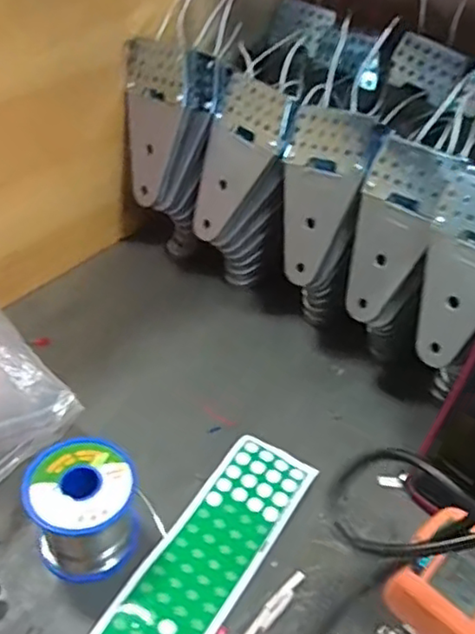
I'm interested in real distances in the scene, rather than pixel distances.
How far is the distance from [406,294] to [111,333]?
247 millimetres

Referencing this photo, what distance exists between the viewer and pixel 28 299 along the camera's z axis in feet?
1.955

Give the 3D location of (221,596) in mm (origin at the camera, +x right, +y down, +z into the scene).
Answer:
(-10, 177, 399)

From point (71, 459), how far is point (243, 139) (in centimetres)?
29.1

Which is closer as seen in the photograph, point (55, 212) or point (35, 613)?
point (35, 613)

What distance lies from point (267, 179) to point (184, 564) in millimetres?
312

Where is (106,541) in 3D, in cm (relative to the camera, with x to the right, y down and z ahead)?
(-8.4, 14.3, 40.4)

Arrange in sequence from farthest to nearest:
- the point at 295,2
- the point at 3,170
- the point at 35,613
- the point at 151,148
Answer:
the point at 295,2, the point at 151,148, the point at 3,170, the point at 35,613

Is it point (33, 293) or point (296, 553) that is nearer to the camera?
point (296, 553)

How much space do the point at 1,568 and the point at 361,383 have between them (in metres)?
0.308

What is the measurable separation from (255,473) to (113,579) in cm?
12.3

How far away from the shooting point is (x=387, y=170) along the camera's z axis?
1.577ft

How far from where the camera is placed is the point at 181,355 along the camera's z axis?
1.787ft

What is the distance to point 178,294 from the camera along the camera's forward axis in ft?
1.967

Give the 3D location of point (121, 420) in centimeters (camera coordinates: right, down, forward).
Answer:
(-9.1, 8.2, 50.1)

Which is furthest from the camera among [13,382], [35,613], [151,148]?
[151,148]

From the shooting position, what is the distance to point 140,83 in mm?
560

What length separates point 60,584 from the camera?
1.311 ft

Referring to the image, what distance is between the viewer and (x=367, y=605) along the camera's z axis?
1.309ft

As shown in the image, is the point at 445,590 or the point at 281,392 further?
the point at 281,392

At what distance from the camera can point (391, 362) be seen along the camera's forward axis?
1.806 feet

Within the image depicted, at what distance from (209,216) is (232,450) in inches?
8.17

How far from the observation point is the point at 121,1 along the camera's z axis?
52.8 centimetres
